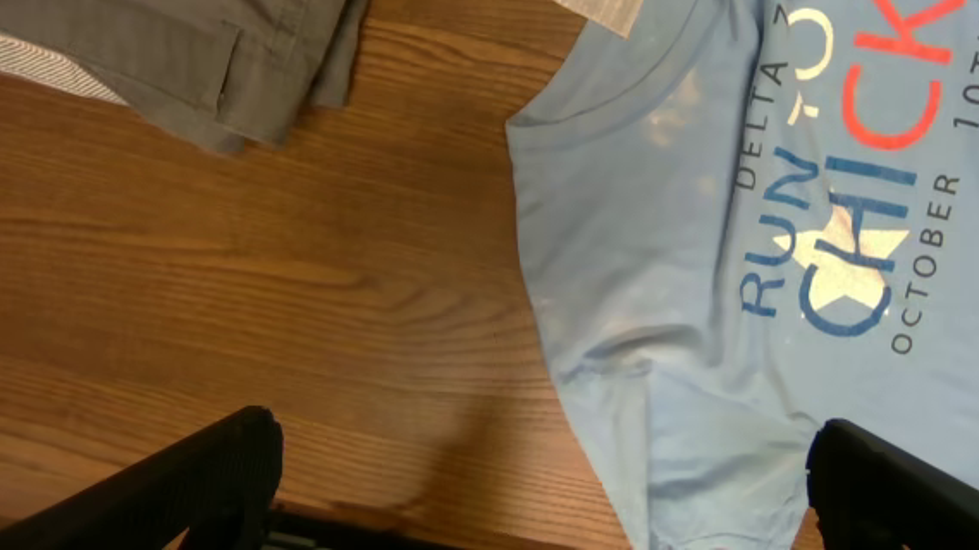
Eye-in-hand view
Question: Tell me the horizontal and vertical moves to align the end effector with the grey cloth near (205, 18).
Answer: left: 0.166 meters, up: 0.052 meters

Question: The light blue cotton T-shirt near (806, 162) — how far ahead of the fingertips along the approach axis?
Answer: 0.251 meters

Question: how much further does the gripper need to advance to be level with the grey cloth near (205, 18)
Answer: 0.217 meters

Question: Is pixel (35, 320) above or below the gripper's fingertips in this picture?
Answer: above

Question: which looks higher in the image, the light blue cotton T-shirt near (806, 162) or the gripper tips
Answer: the light blue cotton T-shirt near (806, 162)

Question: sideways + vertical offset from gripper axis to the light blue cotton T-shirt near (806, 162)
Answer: right: 0.154 meters, down: 0.032 meters

